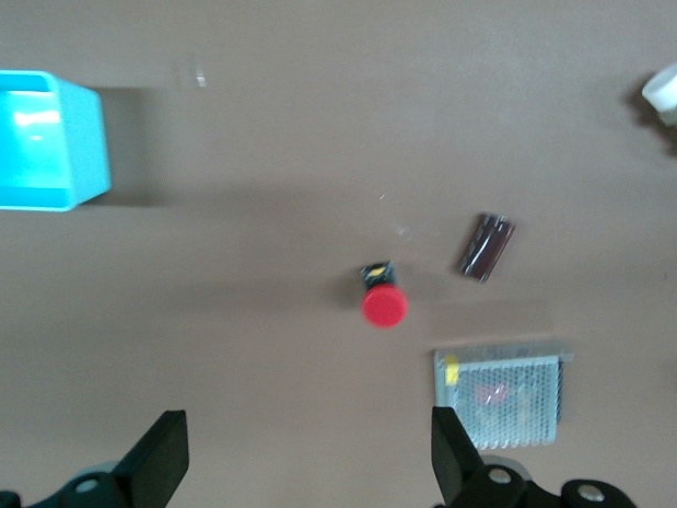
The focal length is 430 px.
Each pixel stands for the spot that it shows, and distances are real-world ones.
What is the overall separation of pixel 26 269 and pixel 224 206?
0.227 meters

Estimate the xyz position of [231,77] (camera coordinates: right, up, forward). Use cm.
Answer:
(-9.7, 16.1, 38.5)

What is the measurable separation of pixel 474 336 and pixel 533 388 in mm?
74

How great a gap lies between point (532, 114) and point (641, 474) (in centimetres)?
43.0

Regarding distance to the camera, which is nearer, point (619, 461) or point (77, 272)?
point (77, 272)

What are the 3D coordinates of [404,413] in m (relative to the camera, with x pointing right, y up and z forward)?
(0.074, -0.178, 0.472)

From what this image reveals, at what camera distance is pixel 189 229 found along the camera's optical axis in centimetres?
42.5

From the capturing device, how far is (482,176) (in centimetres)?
40.1

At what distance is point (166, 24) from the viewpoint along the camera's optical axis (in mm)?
376

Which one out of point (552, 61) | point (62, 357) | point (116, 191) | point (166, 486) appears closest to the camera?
point (166, 486)

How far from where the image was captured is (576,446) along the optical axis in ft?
1.560

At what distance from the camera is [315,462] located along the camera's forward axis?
49.4 cm

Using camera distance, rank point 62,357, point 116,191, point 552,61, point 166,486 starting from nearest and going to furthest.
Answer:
1. point 166,486
2. point 552,61
3. point 116,191
4. point 62,357

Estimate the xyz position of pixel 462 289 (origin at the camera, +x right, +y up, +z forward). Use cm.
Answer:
(12.6, -3.6, 43.2)

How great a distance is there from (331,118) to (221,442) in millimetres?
383

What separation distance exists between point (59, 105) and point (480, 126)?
0.354 m

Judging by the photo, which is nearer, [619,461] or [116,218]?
[116,218]

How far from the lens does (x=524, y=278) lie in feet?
1.397

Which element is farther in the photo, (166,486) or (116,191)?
(116,191)

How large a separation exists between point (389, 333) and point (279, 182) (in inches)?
7.58

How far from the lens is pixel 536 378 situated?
1.366 feet

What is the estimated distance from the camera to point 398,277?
16.95 inches

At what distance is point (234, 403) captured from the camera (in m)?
0.476
